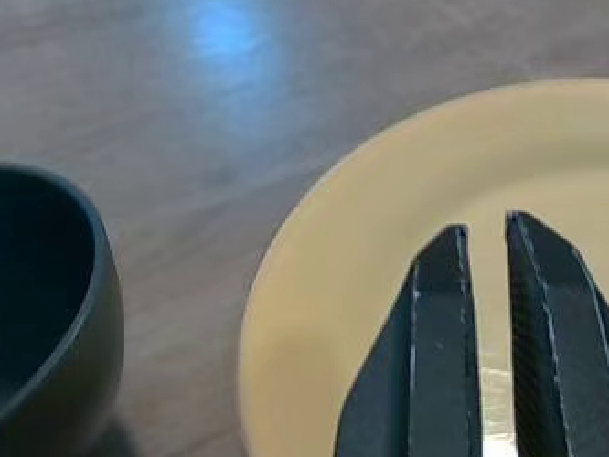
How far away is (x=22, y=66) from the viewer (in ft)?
1.151

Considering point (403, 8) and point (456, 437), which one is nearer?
point (456, 437)

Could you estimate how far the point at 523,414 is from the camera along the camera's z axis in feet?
0.277

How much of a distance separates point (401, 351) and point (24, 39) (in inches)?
13.37

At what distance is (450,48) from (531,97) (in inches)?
3.23

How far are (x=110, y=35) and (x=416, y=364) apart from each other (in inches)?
12.69

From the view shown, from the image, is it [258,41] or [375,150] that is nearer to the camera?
[375,150]

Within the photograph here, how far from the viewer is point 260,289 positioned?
0.689 ft

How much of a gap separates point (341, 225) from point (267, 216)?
0.124 ft

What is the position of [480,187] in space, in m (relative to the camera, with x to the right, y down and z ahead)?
(0.057, -0.013, 0.235)

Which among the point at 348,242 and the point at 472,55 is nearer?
the point at 348,242

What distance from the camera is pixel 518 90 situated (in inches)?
9.71

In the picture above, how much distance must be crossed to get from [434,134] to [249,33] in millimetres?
141

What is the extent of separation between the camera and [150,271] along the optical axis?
0.802 ft

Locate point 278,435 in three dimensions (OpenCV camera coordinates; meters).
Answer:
(-0.005, 0.048, 0.182)

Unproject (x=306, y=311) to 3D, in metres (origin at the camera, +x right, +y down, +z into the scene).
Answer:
(0.001, 0.022, 0.206)

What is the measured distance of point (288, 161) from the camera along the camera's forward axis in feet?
0.900

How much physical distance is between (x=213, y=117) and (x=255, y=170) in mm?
42

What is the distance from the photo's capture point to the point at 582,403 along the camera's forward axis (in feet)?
0.235

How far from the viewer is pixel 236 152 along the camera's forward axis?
0.283 meters

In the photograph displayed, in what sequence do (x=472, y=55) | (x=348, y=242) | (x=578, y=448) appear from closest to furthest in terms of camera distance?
(x=578, y=448) < (x=348, y=242) < (x=472, y=55)

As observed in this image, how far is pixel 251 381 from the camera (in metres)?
0.191

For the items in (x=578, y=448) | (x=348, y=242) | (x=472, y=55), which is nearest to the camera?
(x=578, y=448)
